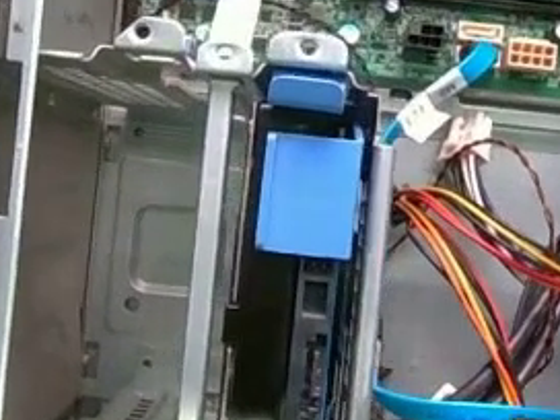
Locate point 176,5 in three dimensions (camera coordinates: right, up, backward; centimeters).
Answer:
(-4.0, 8.0, -31.8)

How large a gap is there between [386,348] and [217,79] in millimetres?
188

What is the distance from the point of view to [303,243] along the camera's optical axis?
18.0 centimetres

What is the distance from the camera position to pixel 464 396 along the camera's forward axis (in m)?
0.265

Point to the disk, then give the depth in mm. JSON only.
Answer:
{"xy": [311, 365], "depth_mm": 187}

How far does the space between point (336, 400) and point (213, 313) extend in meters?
0.035

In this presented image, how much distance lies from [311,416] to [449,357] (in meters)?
0.164

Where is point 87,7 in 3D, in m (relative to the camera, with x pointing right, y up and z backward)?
(-0.068, 0.072, -0.289)

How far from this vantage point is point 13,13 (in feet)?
0.559

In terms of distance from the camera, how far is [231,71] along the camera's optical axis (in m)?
0.178

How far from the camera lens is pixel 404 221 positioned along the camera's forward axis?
0.300 m

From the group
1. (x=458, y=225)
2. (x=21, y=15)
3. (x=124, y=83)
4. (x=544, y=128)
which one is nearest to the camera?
(x=21, y=15)

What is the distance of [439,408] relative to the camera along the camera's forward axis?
0.226 m

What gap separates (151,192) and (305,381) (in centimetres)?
17.0

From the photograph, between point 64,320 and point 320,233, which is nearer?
point 320,233

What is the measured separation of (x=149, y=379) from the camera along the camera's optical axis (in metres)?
0.339

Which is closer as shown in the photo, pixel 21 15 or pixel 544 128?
pixel 21 15

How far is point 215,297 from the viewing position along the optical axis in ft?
0.613
